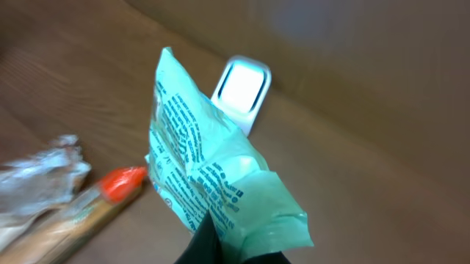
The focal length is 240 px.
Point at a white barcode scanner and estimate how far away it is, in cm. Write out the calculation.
Pixel: (239, 95)
Edges: (218, 83), (261, 102)
Size in the image = sqrt((261 - 218)^2 + (102 - 83)^2) = 47 px
True size ≈ 8.7 cm
Distance from the camera = focal length * true size / size in the image = 240 * 8.7 / 47 = 44.4 cm
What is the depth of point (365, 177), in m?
0.460
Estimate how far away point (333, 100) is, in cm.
46.8
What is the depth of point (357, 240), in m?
0.404
